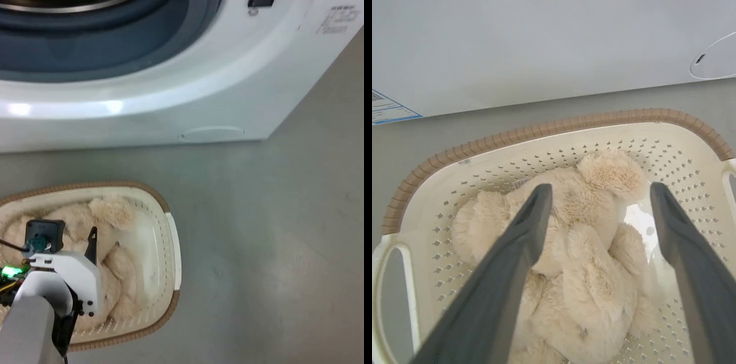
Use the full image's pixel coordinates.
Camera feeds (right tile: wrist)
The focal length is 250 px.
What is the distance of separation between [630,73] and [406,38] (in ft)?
0.737

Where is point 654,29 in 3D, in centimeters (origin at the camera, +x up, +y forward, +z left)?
(14.6, 21.7, -9.3)

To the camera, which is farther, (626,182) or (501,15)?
(626,182)

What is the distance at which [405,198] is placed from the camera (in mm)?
232

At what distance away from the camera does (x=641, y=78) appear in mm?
308

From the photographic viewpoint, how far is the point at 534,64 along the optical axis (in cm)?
26.8

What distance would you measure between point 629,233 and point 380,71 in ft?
0.991

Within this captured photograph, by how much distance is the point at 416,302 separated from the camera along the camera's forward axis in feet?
0.791

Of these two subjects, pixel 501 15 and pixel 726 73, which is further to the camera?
pixel 726 73

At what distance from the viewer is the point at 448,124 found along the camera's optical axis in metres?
0.406

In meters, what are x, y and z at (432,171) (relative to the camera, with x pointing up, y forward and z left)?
(0.009, 0.232, 0.101)

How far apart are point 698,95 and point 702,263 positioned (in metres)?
0.374

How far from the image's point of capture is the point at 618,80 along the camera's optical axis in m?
0.309

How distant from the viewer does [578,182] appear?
0.259 metres

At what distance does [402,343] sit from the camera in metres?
0.371

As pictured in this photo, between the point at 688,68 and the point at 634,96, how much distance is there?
0.090m

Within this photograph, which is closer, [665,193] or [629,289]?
[665,193]
